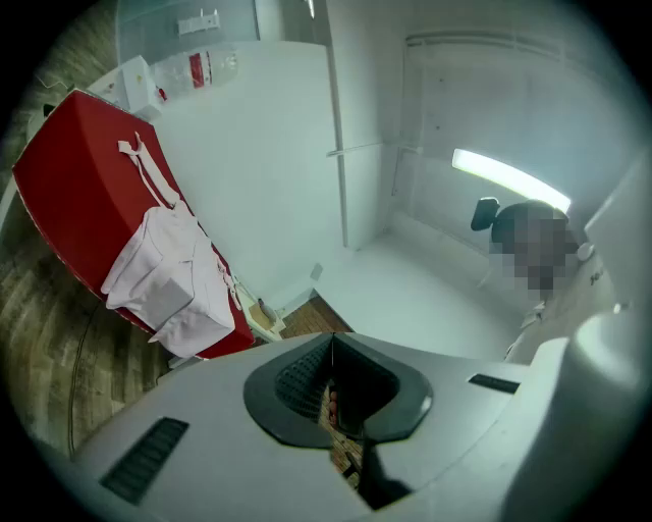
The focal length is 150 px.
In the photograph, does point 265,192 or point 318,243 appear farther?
point 318,243

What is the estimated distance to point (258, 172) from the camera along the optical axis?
40.24 inches

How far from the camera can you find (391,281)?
6.260ft

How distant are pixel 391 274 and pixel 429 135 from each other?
1.857 meters

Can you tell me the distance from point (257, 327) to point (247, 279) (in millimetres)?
628

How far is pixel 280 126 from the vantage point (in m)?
0.918

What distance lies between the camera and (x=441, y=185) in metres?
1.592

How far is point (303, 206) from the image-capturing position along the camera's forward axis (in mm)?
1444

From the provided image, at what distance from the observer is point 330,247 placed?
2.027m

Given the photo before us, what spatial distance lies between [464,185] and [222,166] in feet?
7.803

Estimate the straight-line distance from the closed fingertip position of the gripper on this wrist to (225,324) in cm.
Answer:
67.7

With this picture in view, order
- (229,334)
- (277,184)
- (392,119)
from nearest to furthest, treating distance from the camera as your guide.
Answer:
(229,334), (277,184), (392,119)

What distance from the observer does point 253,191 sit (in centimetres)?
107.2

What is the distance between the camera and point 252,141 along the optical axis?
86.4 centimetres

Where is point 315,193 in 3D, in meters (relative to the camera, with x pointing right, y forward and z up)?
(-0.139, 1.448, 0.640)

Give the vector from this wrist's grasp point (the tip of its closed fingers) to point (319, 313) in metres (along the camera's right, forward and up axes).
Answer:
(-0.134, 1.760, -0.641)

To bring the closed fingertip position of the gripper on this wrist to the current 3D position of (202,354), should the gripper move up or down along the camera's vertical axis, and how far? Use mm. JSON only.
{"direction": "down", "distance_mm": 425}

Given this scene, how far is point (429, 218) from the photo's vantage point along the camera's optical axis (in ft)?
6.412

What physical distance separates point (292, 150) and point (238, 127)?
1.464 ft

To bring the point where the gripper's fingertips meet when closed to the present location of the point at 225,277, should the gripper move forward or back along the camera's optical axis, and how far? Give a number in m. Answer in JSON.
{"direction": "forward", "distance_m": 0.756}

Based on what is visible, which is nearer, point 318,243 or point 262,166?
point 262,166

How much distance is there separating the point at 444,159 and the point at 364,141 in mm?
1008

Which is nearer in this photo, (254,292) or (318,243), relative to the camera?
(254,292)

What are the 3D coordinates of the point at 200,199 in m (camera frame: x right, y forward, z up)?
(-0.895, 0.848, 0.409)

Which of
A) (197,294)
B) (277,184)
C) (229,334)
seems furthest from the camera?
(277,184)

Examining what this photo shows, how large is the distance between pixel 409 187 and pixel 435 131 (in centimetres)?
83.0

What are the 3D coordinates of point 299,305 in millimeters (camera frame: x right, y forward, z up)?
(-399, 1957, -619)
